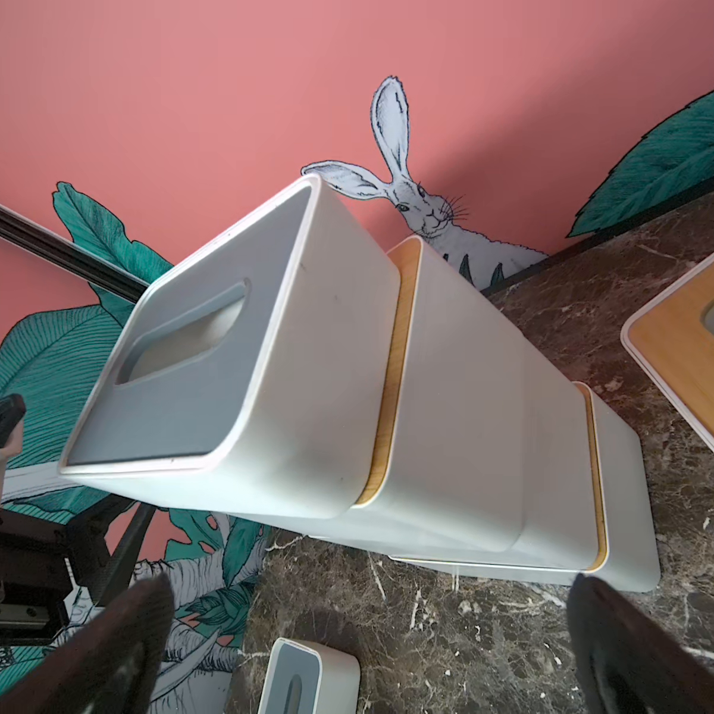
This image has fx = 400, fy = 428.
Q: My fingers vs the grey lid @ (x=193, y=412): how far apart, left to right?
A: 6.6 cm to the left
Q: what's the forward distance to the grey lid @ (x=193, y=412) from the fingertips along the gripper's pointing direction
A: 6.6 cm
